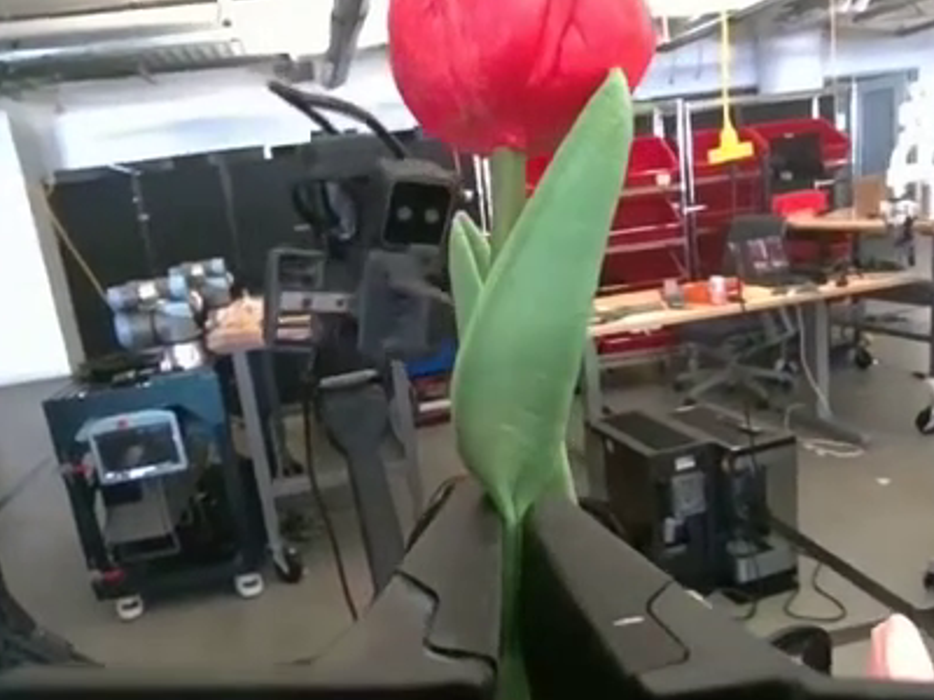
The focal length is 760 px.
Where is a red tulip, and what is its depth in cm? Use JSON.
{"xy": [517, 26], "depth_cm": 9.4}
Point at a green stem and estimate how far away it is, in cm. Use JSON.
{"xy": [505, 162], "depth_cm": 10.6}
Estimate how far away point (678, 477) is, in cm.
231.8
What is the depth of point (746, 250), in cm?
351.5
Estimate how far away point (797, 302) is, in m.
3.14
